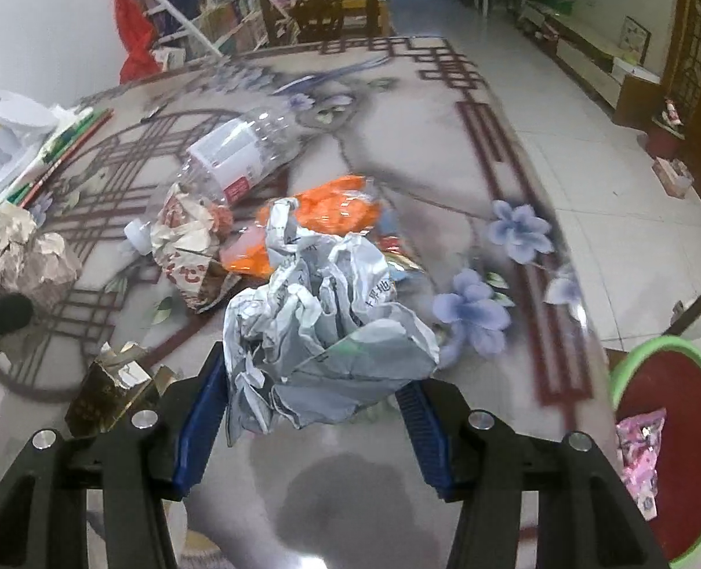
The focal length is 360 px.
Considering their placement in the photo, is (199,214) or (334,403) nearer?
(334,403)

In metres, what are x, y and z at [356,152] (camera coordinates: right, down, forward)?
(0.007, -0.128, 0.331)

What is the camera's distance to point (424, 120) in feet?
1.178

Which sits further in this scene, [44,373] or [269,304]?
[44,373]

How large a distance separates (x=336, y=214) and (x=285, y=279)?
13.0cm

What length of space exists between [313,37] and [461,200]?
1.016 meters

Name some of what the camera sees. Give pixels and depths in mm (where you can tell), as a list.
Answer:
- small gold-and-brown box (114, 389): 184 mm
- crumpled grey-white paper wad (323, 337): 84 mm
- pink wrapper (642, 447)
- crumpled red-and-white wrapper (189, 250): 204 mm
- wooden chair (317, 7): 874 mm
- clear plastic bottle (236, 163)

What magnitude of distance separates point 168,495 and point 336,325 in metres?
0.055

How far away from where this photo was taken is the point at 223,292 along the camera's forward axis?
231mm

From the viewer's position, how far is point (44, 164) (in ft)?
1.191

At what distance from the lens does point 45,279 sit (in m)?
0.136

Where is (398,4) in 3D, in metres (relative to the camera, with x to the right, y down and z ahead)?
(0.692, -3.355, 3.315)

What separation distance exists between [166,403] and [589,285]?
4.407 feet

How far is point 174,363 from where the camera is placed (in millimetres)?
217

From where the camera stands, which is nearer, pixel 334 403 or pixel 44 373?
pixel 334 403

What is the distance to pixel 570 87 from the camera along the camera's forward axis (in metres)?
1.958

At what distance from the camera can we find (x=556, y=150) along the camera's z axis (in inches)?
59.36

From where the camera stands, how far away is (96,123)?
1.491ft
